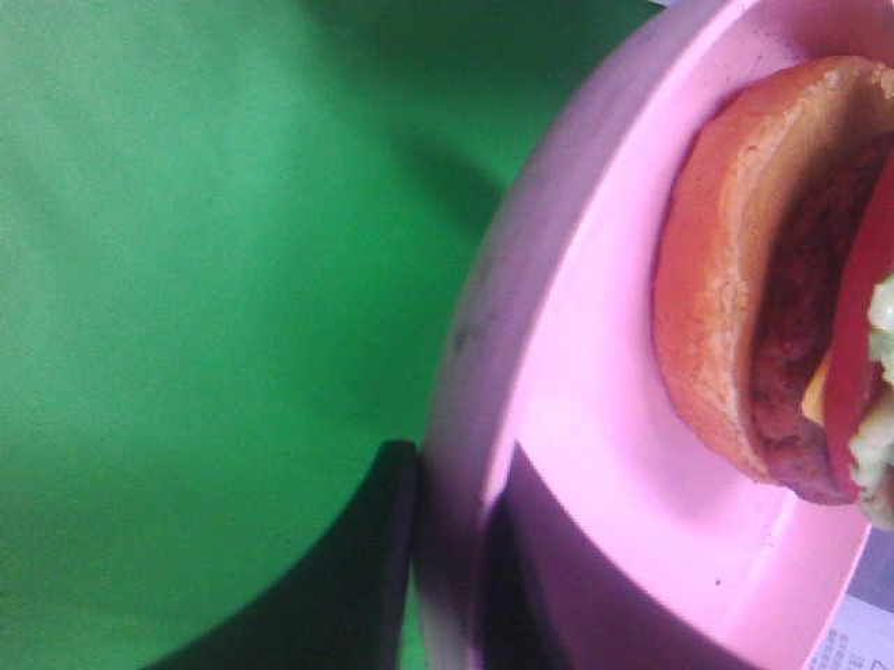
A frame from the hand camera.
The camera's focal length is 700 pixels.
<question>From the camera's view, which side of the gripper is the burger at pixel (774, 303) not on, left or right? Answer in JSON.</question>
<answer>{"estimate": "left"}</answer>
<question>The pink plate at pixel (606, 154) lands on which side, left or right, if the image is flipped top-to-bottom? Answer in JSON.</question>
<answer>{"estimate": "right"}</answer>
